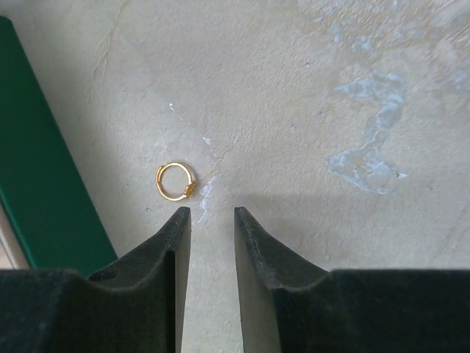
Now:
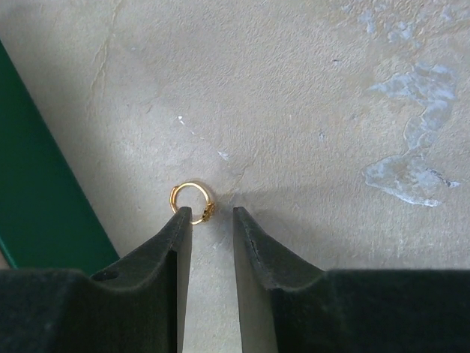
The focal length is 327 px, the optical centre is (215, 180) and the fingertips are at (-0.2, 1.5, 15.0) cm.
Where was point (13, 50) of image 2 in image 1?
[23, 35]
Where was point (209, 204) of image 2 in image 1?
[191, 183]
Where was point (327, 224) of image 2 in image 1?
[294, 207]
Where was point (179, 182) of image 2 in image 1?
[165, 162]
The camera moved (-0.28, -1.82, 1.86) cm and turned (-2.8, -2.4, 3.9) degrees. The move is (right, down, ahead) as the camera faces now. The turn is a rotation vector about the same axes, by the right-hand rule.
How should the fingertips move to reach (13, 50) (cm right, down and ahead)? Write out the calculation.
Same point in image 1: (23, 35)
Lens distortion: small
Without the rotation = (23, 35) rotated by (2.8, 2.4, -3.9) degrees = (27, 32)
Disparity in y = 32 - 50 = -18 px
Pixels from centre = 32 - 180 = -148 px
Depth = (focal length * move down - pixels from centre * move ahead) / disparity = (327 * (-1.82) - (-148) * 1.86) / (-18) = (-595.14 - (-275.28)) / (-18) = -319.86 / (-18) = 17.8 cm
Right of the camera: about -11.2 cm
Down from the camera: about -7.2 cm
From the fingertips = (right, down, depth) - fingertips = (-11.2, -7.2, 17.8) - (-0.2, 1.5, 15.0) = (-11.0, -8.7, 2.8) cm
Would closing now pinch that exact spot? no
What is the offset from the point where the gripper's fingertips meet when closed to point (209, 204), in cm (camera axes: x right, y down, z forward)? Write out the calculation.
Same point in image 1: (191, 183)
Lens distortion: small
Without the rotation = (191, 183) rotated by (2.8, 2.4, -3.9) degrees = (204, 168)
Disparity in y = 168 - 204 = -36 px
Pixels from centre = 168 - 180 = -12 px
Depth = (focal length * move down - pixels from centre * move ahead) / disparity = (327 * (-1.82) - (-12) * 1.86) / (-36) = (-595.14 - (-22.32)) / (-36) = -572.82 / (-36) = 15.9 cm
Right of the camera = (x - centre x) * depth / focal length = (209 - 215) * 15.9 / 327 = -0.3 cm
Down from the camera = (y - centre y) * depth / focal length = (204 - 180) * 15.9 / 327 = 1.2 cm
From the fingertips = (right, down, depth) - fingertips = (-0.3, 1.2, 15.9) - (-0.2, 1.5, 15.0) = (-0.1, -0.3, 0.9) cm
Would closing now pinch that exact spot? maybe
